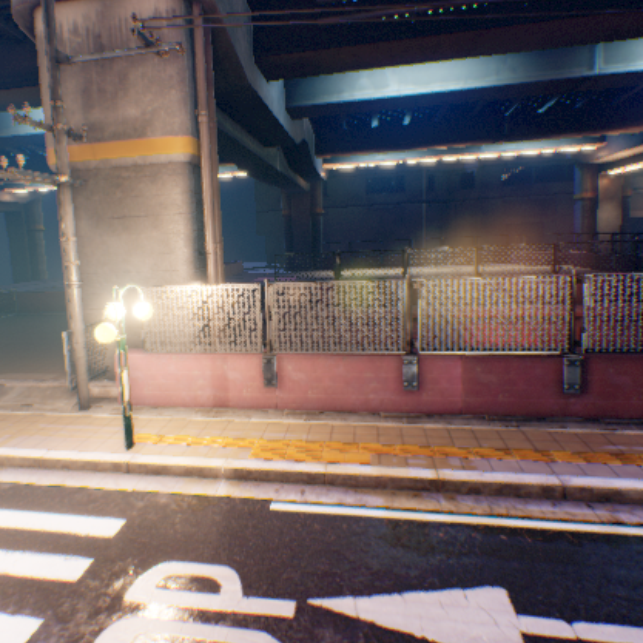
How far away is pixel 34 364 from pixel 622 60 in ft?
66.5

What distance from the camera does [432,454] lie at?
701 centimetres

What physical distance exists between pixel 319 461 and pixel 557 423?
379 centimetres

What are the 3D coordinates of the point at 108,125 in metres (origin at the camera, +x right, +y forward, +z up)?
(-4.36, 9.41, 4.01)

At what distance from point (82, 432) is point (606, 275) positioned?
329 inches

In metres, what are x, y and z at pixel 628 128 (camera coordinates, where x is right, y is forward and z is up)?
(16.04, 28.10, 10.35)

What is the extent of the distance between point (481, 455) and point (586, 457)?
4.24ft

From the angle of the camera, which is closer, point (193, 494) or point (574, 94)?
point (193, 494)

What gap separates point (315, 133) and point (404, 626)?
1113 inches

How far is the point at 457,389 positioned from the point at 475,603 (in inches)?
160

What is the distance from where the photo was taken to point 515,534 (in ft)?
18.5

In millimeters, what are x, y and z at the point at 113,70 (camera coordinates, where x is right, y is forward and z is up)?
(-4195, 9207, 5058)

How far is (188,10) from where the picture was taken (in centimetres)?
936

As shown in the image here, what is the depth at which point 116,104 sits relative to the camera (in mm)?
9322

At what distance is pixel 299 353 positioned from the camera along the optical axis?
851 centimetres

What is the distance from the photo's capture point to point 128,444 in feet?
23.2

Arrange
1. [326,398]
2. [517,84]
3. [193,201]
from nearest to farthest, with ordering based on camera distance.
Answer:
[326,398] < [193,201] < [517,84]

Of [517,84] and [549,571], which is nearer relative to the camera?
[549,571]

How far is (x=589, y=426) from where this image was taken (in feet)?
26.1

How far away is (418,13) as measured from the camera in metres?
12.2

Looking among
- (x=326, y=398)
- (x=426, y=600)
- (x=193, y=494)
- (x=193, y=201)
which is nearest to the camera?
(x=426, y=600)

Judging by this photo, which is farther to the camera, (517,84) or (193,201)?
(517,84)

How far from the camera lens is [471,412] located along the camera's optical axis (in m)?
8.38
